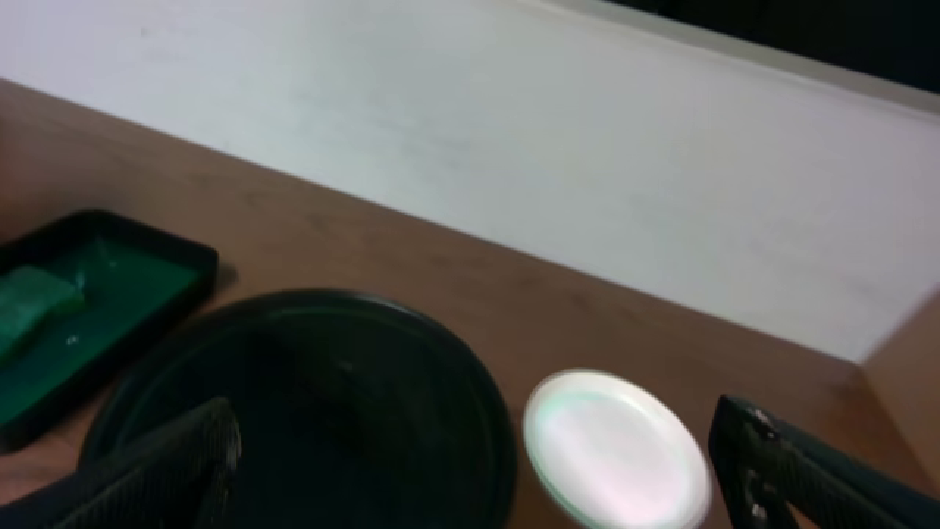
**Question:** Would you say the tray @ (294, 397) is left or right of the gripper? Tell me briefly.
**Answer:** Confirmed: left.

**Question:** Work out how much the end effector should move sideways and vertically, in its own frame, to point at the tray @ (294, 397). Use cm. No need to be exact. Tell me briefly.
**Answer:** Move 17 cm left and 24 cm down.

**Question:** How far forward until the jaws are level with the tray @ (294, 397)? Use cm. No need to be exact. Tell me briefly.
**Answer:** 30 cm or so.

